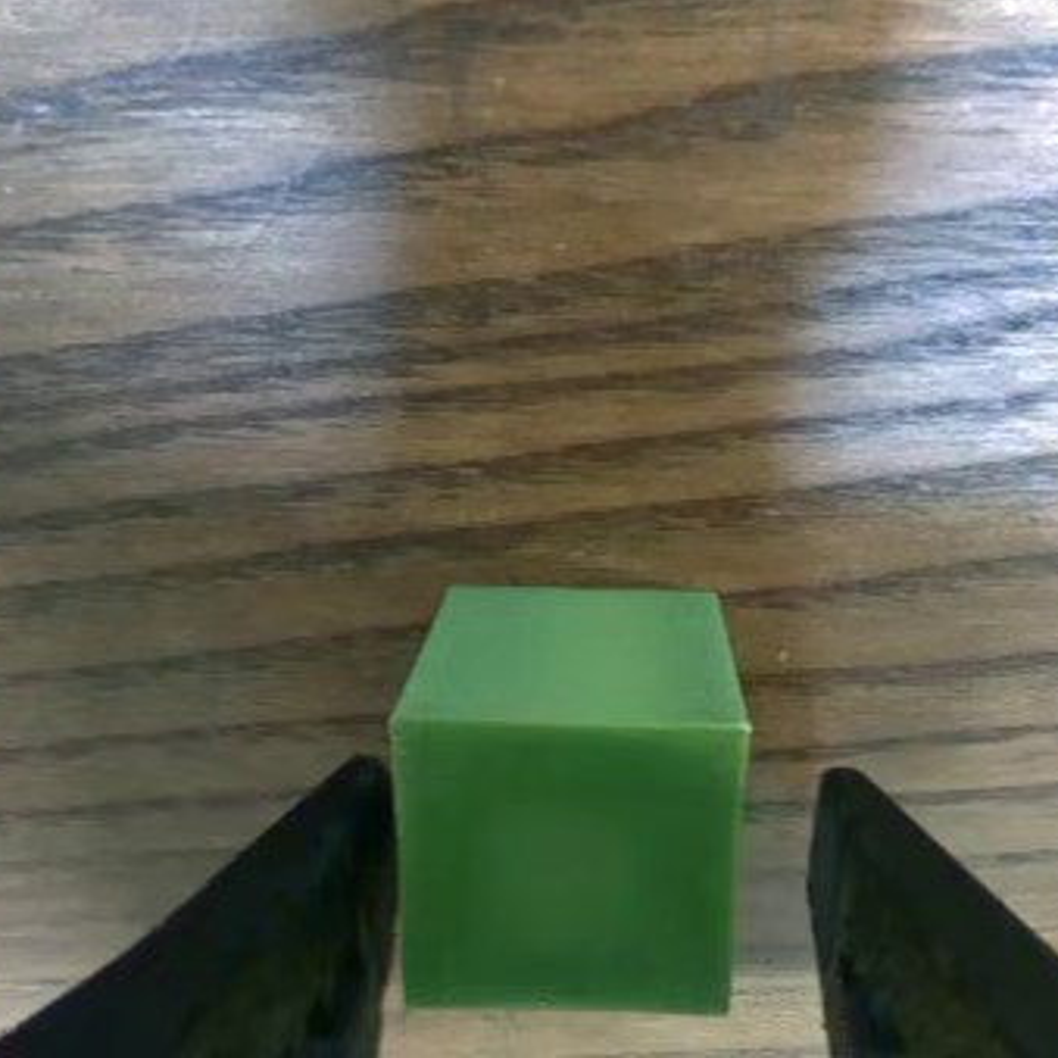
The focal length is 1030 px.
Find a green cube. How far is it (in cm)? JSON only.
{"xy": [566, 725], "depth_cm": 7.5}
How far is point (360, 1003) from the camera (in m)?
0.06
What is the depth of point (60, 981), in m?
0.11
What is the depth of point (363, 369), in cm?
9.3
